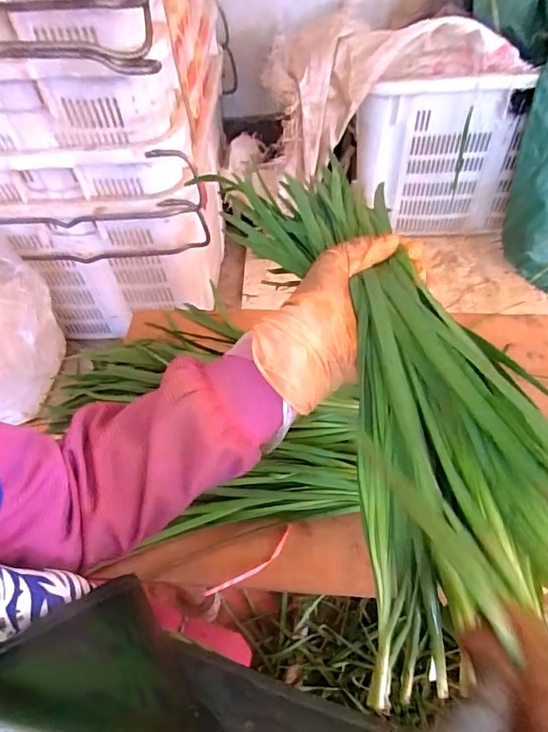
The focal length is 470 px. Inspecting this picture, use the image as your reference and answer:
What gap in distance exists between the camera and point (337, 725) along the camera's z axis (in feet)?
1.006

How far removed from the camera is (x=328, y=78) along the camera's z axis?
1.086 m

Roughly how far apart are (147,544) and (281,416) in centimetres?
25.5

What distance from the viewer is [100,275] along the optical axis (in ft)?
3.310

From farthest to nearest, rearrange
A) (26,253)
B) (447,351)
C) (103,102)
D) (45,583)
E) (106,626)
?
(26,253), (103,102), (447,351), (106,626), (45,583)

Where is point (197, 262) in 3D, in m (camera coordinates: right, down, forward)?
(-0.146, -0.162, 0.990)

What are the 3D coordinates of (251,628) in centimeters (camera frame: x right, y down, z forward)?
(-3.7, 43.0, 65.9)

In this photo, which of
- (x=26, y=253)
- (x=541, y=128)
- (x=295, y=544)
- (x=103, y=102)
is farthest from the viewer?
(x=541, y=128)

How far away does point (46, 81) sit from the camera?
30.05 inches

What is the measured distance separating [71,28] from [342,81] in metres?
0.535

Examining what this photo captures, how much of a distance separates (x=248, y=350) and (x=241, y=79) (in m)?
1.258

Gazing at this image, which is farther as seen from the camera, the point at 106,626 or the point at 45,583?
the point at 106,626

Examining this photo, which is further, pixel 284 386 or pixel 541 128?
pixel 541 128

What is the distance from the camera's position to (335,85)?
1082 mm

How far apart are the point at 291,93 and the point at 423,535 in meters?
1.022

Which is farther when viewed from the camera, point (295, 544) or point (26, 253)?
point (26, 253)

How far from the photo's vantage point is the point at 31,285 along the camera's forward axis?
934 millimetres

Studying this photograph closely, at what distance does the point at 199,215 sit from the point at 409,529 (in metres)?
0.752

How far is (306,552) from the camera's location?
1.453 ft

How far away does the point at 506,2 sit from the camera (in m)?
1.125

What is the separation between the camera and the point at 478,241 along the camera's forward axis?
4.204ft

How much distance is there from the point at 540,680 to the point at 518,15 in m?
1.317

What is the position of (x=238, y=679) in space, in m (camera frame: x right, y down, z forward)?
(-0.030, 0.264, 0.331)
